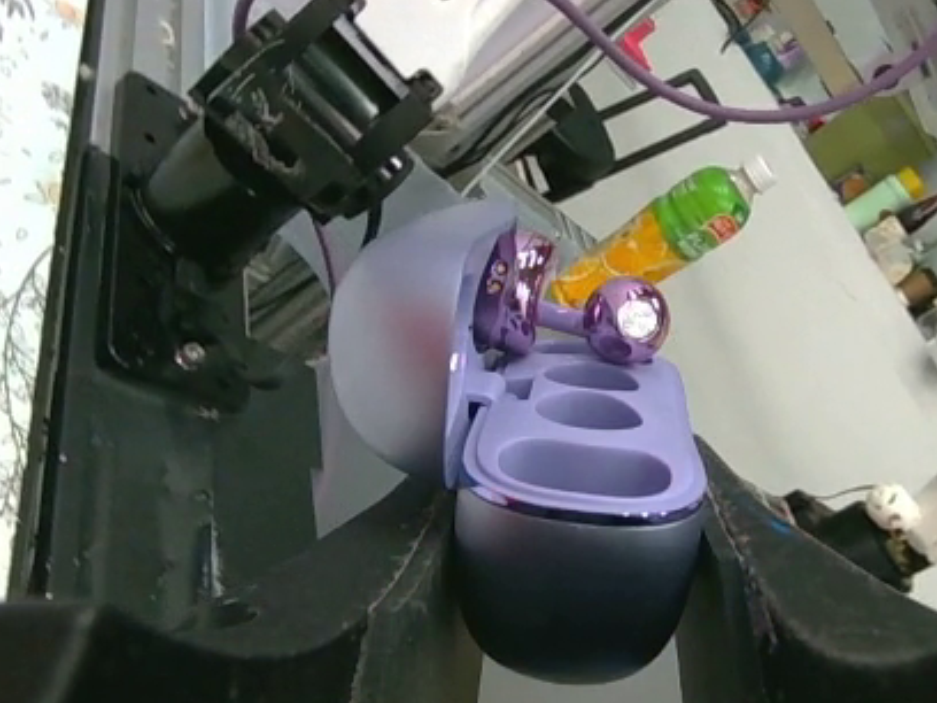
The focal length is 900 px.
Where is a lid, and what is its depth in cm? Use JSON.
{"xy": [756, 171], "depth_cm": 74.9}
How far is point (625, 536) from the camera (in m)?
0.088
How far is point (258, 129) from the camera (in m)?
0.369
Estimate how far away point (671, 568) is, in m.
0.091
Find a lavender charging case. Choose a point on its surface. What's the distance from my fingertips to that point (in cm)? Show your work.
Where the fingertips would meet: at (580, 443), depth ≈ 14.9 cm
Lavender charging case: at (568, 453), depth ≈ 10.0 cm
Ahead = object depth - fingertip depth = 10.0 - 14.9 = -4.9 cm
Right of the fingertips ≈ -0.1 cm
Down from the fingertips ≈ -0.5 cm
Total distance = √(ahead² + right² + down²) = √((-4.9)² + (-0.1)² + (-0.5)²) = 4.9 cm
